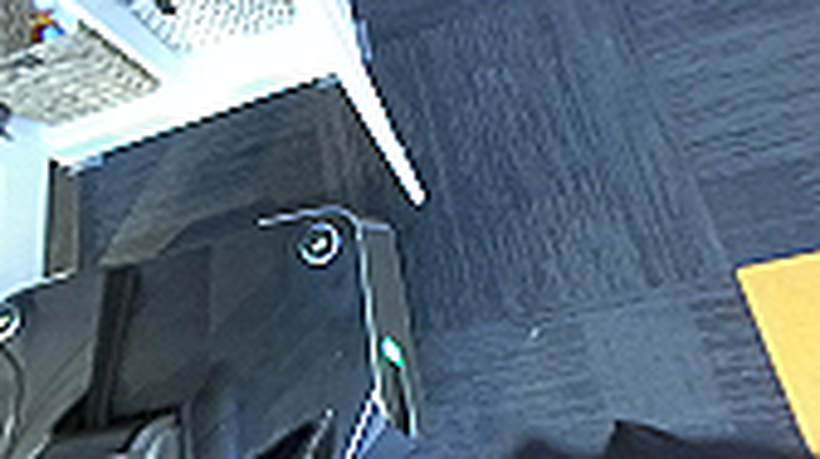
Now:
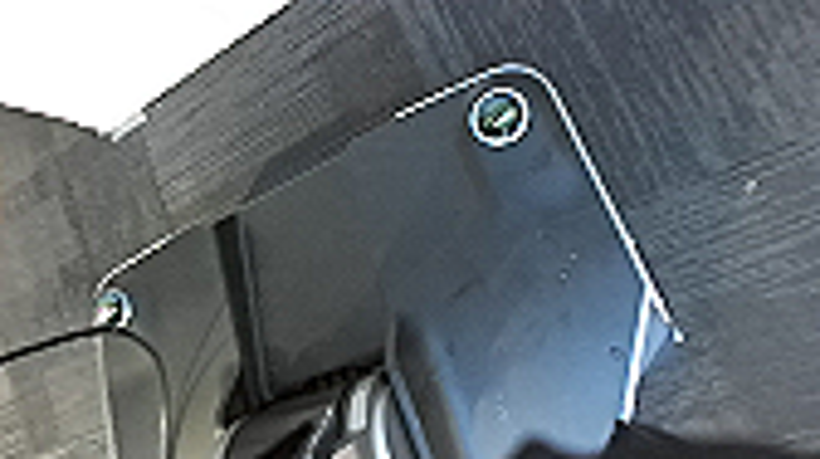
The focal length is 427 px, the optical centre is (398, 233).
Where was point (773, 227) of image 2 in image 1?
[543, 368]
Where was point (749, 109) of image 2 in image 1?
[542, 273]
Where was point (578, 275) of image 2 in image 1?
[338, 369]
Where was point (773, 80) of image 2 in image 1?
[561, 256]
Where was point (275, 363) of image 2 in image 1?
[116, 394]
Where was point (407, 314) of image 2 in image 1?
[220, 373]
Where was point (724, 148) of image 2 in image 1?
[522, 298]
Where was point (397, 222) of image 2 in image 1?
[236, 301]
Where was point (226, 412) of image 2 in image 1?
[60, 425]
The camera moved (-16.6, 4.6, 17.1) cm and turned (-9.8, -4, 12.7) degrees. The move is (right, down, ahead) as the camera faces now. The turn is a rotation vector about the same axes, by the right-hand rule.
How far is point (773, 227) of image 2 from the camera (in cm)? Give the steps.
Match in image 1: (543, 368)
Lens distortion: small
With the camera's turn undone = (543, 368) rotated by (9.8, 4, -12.7) degrees = (590, 257)
Shift in x = 590 - 773 = -183 px
Pixels from centre = 590 - 398 = 192 px
Depth = (focal length * move right - pixels from centre * move ahead) / shift = (427 * (-16.6) - 192 * 17.1) / (-183) = (-7088.2 - 3283.2) / (-183) = -10371.4 / (-183) = 56.7 cm
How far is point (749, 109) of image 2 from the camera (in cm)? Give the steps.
Match in image 1: (542, 273)
Lens distortion: small
With the camera's turn undone = (542, 273) rotated by (9.8, 4, -12.7) degrees = (574, 163)
Shift in x = 574 - 749 = -175 px
Pixels from centre = 574 - 398 = 176 px
Depth = (focal length * move right - pixels from centre * move ahead) / shift = (427 * (-16.6) - 176 * 17.1) / (-175) = (-7088.2 - 3009.6) / (-175) = -10097.8 / (-175) = 57.7 cm
